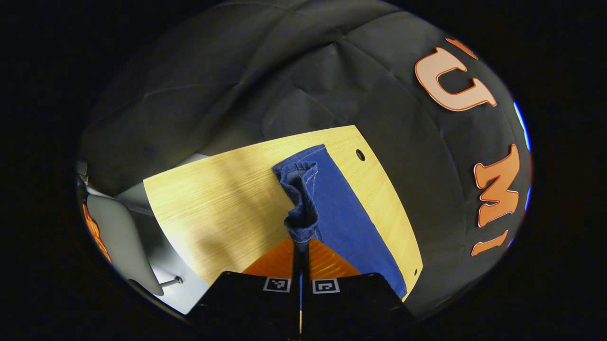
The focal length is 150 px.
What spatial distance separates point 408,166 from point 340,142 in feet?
1.27

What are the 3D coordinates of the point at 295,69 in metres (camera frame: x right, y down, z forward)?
(-0.036, -0.548, 0.546)

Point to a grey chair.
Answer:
(123,237)

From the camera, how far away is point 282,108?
0.76 metres

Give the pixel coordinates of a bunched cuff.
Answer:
(299, 199)

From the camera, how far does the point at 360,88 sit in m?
0.55

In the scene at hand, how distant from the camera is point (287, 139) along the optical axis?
38.8 cm

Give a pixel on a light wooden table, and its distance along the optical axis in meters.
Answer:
(218, 199), 0.226 meters

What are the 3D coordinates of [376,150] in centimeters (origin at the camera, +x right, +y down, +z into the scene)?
(36.7, -13.1, 68.4)

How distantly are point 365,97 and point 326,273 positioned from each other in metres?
0.73

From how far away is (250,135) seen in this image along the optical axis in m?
0.94

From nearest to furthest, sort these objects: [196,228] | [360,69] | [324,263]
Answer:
[324,263] < [196,228] < [360,69]

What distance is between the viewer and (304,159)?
1.256 feet

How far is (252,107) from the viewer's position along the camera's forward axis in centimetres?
75.0

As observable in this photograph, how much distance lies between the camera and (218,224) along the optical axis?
20.8cm

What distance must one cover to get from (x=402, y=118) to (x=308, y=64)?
19.71 inches

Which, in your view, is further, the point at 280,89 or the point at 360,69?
the point at 280,89

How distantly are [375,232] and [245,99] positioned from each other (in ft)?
2.79

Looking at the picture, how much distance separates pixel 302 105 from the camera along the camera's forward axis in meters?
0.72

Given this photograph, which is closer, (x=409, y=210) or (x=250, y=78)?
(x=250, y=78)
